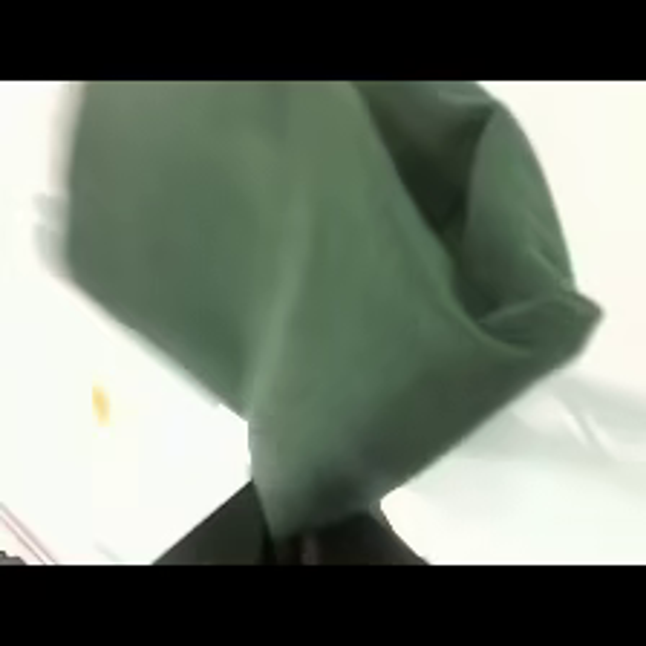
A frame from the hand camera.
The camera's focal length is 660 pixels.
is the spot at (436, 500) further away than 60 cm from cam
(yes/no)
No
Which one's nearer, the spot at (226, 509) or the spot at (90, 462)?
spot at (226, 509)
How far does the spot at (116, 330) lie from the point of view of this shot? (in cm) Leave out the unit.
43.1
